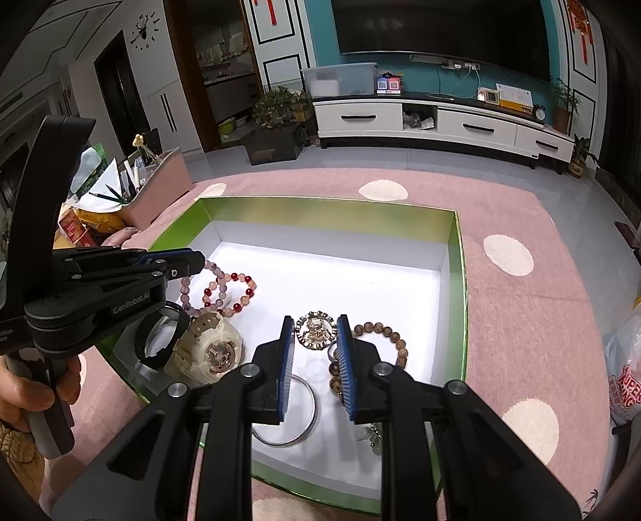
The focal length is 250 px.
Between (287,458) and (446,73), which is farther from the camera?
(446,73)

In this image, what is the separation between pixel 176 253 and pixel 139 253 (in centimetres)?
3.2

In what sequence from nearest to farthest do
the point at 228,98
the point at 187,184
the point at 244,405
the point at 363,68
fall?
the point at 244,405 < the point at 187,184 < the point at 363,68 < the point at 228,98

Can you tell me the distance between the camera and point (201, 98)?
2.045m

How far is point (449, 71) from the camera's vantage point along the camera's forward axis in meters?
1.211

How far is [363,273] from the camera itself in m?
0.241

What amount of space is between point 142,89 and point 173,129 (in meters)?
0.750

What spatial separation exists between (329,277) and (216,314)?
4.51 inches

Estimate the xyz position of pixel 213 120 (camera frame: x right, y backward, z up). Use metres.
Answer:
(-1.193, -2.324, 1.607)

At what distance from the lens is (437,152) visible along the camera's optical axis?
146.6 centimetres

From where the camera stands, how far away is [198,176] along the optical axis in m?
1.836

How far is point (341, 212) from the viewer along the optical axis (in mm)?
217

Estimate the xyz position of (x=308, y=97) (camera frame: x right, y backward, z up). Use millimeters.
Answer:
(-68, -1588, 1245)

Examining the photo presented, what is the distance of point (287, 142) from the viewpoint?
61.64 inches

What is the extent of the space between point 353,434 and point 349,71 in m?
1.755

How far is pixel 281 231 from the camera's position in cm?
26.2

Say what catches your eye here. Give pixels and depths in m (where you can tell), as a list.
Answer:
- brown wooden bead bracelet (385, 333)
- pink dotted cloth (521, 321): 0.167 m
- gold brooch (317, 331): 0.131 m
- cream watch (212, 353): 0.165 m
- green-rimmed box (329, 209): 0.219 m
- silver bangle (289, 417)

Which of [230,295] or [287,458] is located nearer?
[287,458]
